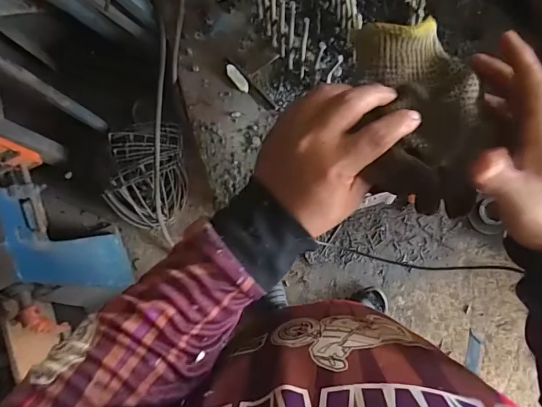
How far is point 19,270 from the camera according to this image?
39.37 inches

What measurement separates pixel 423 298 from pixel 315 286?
0.328 metres

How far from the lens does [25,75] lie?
3.669 feet

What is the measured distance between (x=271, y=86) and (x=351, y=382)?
32.3cm

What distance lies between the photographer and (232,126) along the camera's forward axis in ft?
1.533

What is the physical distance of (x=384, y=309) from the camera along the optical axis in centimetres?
121.0

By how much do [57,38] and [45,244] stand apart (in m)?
0.963

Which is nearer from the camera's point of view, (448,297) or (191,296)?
(191,296)

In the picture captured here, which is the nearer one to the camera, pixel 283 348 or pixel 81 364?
pixel 81 364

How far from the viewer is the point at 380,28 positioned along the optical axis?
0.311m

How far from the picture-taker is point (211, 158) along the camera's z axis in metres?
0.459

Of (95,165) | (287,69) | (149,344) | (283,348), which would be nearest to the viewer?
(149,344)

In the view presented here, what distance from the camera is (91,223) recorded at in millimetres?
1412

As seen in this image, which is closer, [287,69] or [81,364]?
[81,364]

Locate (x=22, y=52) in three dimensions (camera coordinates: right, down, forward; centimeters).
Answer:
(-73.5, -45.6, 135.7)

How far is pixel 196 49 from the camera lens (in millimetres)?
492

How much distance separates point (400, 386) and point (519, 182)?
0.152 metres

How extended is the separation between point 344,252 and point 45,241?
30.80 inches

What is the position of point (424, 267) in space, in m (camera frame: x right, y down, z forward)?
(0.468, 0.194, 1.220)

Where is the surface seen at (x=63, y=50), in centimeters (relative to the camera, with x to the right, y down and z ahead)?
(-77.8, -58.7, 170.0)

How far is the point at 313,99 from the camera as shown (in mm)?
291

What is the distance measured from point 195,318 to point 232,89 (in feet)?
0.904

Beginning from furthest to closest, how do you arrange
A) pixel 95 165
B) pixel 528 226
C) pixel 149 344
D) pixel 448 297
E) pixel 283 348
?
pixel 95 165
pixel 448 297
pixel 283 348
pixel 149 344
pixel 528 226
